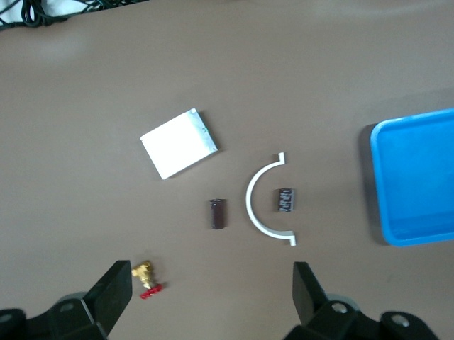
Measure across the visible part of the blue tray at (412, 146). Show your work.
True size ≈ 26.0 cm
Edges: (410, 116), (427, 242)
Size in the image = sqrt((427 - 410)^2 + (242 - 116)^2) = 127 px
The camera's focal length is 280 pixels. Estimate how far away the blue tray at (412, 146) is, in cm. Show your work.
Depth = focal length * true size / size in the image = 280 * 26.0 / 127 = 57.3 cm
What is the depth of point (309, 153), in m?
0.588
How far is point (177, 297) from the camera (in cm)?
62.8
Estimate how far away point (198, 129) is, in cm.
55.7
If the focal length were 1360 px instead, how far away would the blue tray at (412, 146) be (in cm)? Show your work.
Depth = focal length * true size / size in the image = 1360 * 26.0 / 127 = 278.4 cm
